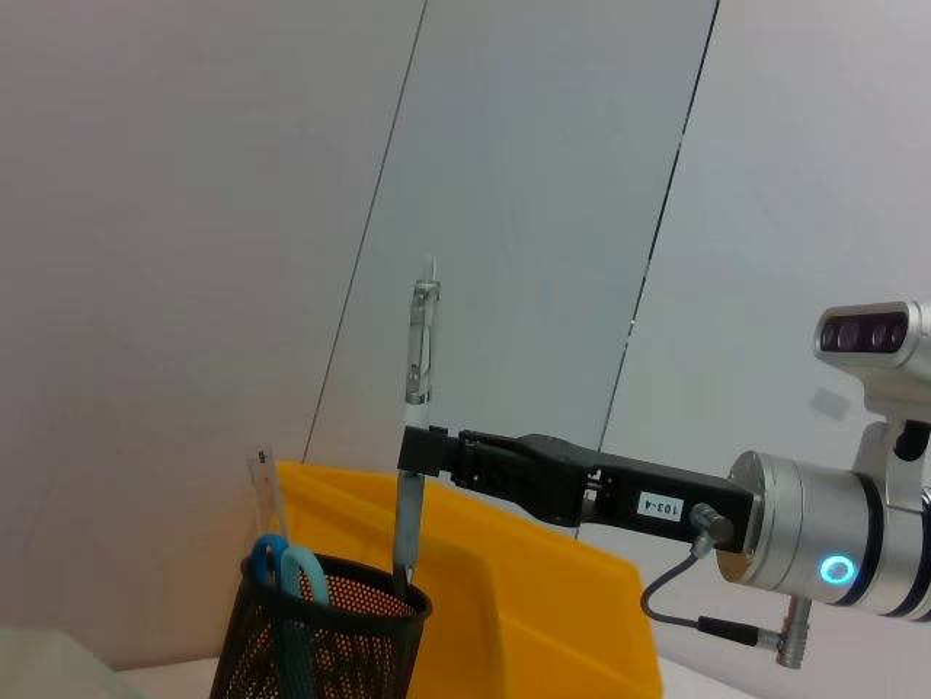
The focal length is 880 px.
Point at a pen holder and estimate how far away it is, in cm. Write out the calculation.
Location: (351, 647)
Edge pixels: (229, 627), (422, 627)
Apparent size = 422 − 229 = 193 px
True size ≈ 7.8 cm
Depth = focal length × true size ÷ apparent size = 880 × 7.8 ÷ 193 = 35.6 cm
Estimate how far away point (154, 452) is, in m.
0.481
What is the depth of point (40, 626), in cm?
44.7
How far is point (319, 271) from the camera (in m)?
0.550
